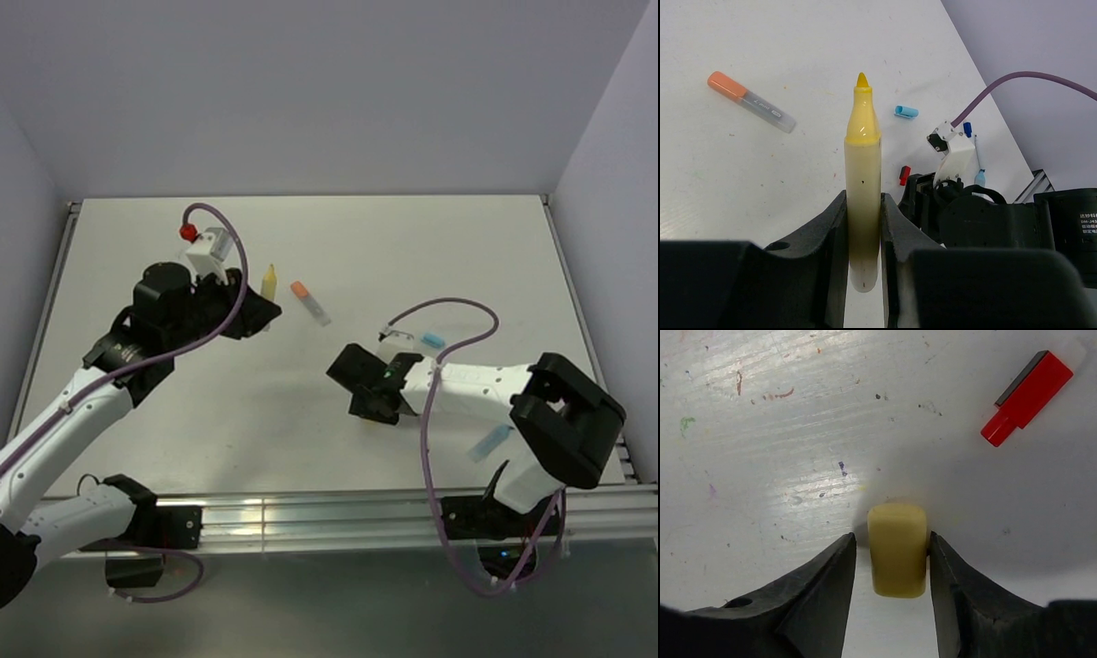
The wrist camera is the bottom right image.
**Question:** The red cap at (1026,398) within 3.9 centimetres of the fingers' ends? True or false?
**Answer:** false

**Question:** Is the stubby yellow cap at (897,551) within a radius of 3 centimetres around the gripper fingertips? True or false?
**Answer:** true

